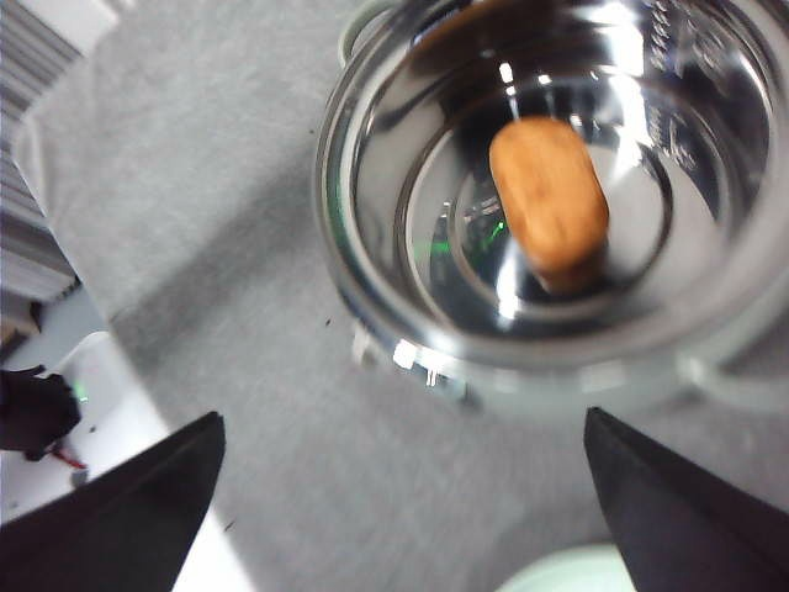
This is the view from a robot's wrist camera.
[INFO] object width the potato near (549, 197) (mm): 51
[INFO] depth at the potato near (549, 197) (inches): 11.5
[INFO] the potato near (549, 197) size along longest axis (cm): 10.8
